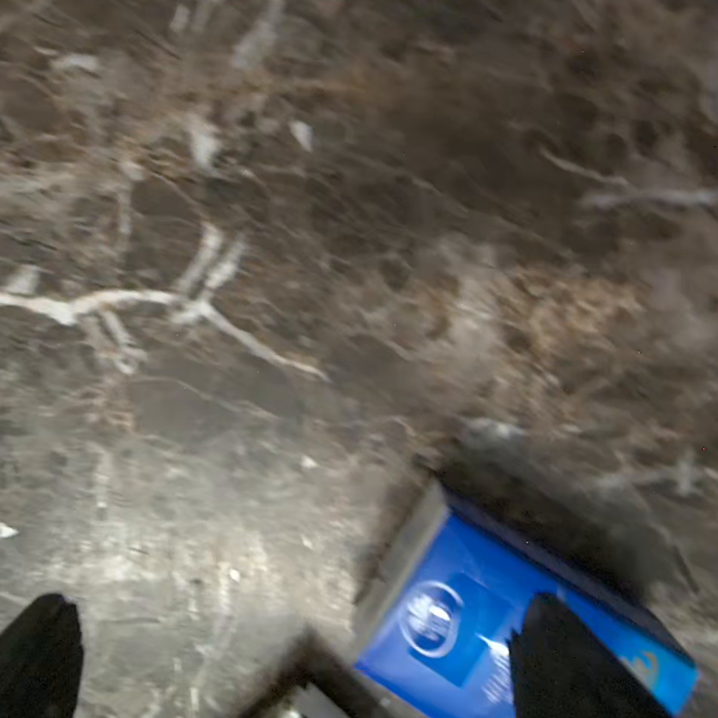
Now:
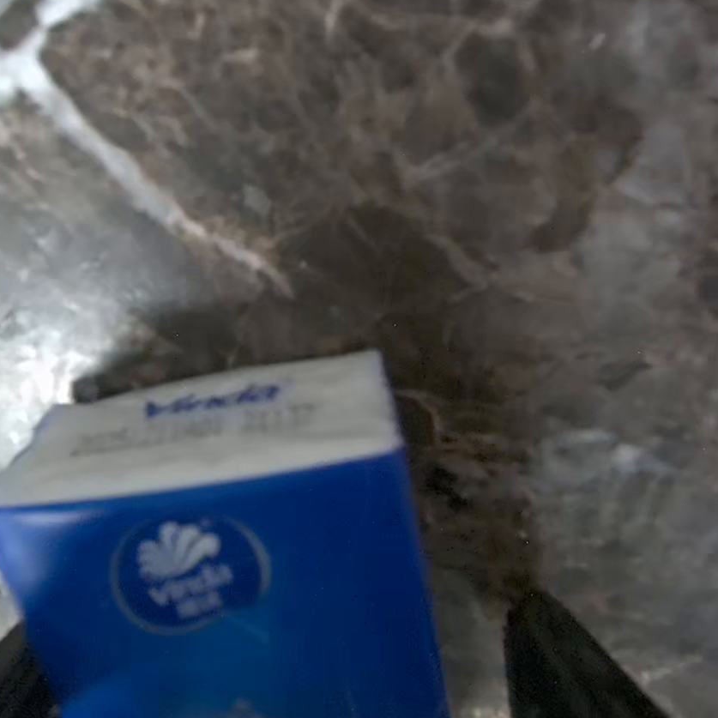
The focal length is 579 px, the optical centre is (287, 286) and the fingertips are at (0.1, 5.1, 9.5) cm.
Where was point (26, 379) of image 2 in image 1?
[210, 449]
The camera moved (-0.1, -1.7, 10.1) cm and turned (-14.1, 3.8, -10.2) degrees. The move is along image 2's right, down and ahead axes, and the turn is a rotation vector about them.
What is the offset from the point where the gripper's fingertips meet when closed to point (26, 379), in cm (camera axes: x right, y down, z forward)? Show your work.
Same point in image 1: (210, 449)
Lens distortion: small
With the camera's turn undone = (210, 449) rotated by (14.1, -3.8, 10.2) degrees = (159, 285)
Parallax in x = 159 - 26 = 133 px
Pixels from centre = 159 - 287 = -128 px
Depth = (focal length * move right - pixels from centre * move ahead) / parallax = (579 * (-0.1) - (-128) * 10.1) / 133 = (-57.9 - (-1292.8)) / 133 = 1234.9 / 133 = 9.3 cm
Right of the camera = (x - centre x) * depth / focal length = (26 - 287) * 9.3 / 579 = -4.2 cm
Down from the camera = (y - centre y) * depth / focal length = (379 - 286) * 9.3 / 579 = 1.5 cm
Offset = (right, down, depth) - fingertips = (-4.2, 1.5, 9.3) - (0.1, 5.1, 9.5) = (-4.3, -3.6, -0.2) cm
Between the fingers? no
